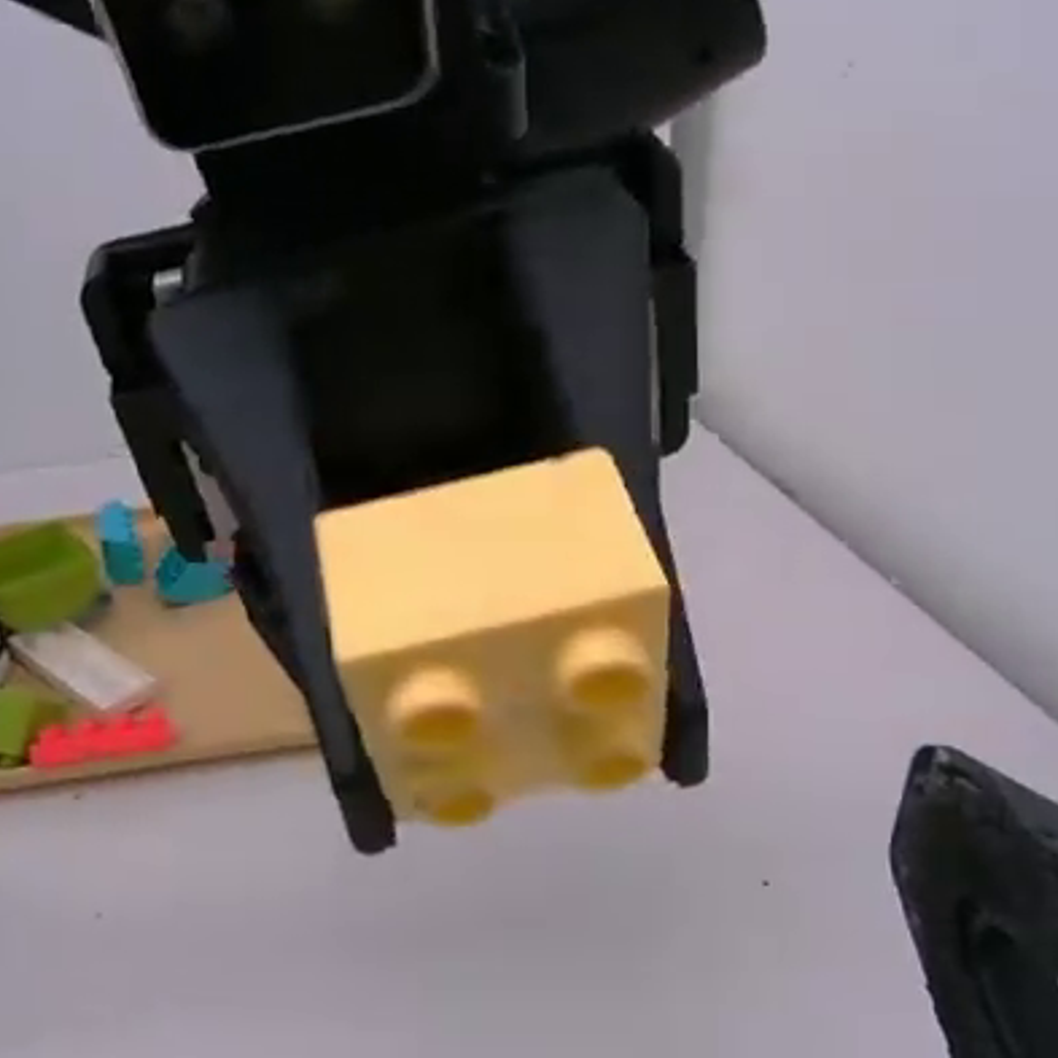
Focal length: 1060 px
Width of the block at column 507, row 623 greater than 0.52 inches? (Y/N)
Y.
